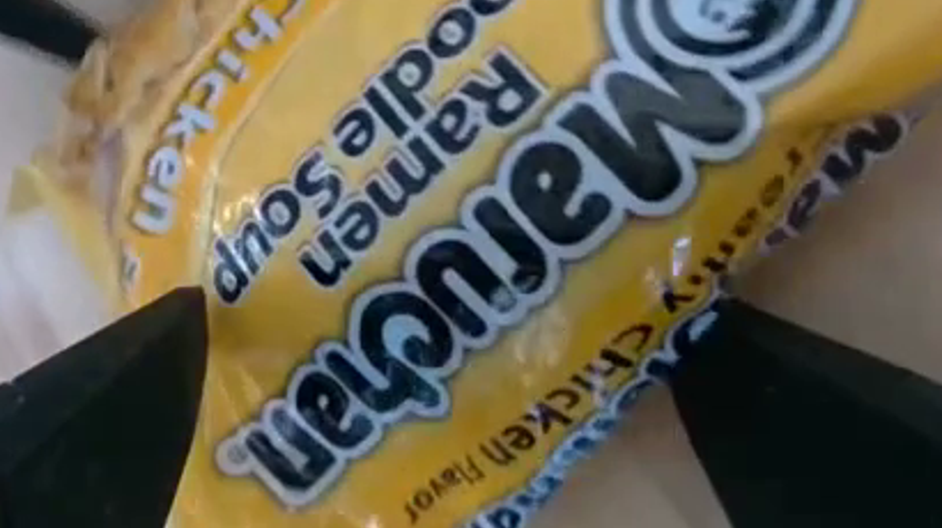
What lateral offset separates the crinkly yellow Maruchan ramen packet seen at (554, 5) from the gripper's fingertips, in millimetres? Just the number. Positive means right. +9
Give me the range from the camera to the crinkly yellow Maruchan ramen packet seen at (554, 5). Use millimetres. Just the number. 84
